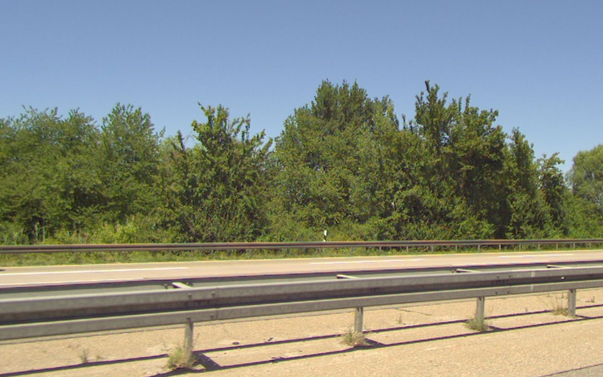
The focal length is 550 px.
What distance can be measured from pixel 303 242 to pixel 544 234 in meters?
23.0

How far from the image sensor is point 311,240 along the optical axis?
93.0 feet

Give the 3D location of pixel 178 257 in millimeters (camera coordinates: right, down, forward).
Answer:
(-5366, 2869, 24013)

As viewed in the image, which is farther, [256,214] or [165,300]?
[256,214]

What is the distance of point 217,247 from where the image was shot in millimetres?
28199

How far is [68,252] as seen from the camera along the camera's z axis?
85.5ft

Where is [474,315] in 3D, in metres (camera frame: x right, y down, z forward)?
(2.27, 1.60, 7.14)

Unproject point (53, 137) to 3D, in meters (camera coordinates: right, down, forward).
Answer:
(-24.23, -4.76, 54.53)

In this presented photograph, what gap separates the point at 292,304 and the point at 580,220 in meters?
46.1

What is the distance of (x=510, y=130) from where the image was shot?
43.9 m

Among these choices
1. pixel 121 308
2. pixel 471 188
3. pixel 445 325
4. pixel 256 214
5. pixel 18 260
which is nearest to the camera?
pixel 121 308

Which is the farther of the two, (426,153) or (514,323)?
(426,153)

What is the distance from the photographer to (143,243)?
2406 centimetres

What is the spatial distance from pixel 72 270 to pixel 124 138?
37.9 meters

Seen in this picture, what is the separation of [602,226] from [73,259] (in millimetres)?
42555

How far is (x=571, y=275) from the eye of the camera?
25.6 feet

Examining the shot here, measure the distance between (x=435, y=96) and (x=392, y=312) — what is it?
98.2ft

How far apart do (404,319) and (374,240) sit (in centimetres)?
2312

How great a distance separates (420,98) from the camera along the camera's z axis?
38.0 meters

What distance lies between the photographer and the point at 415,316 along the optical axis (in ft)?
25.6

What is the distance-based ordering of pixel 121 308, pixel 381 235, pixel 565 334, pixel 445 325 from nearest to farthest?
pixel 121 308 < pixel 565 334 < pixel 445 325 < pixel 381 235

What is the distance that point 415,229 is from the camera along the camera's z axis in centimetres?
3500
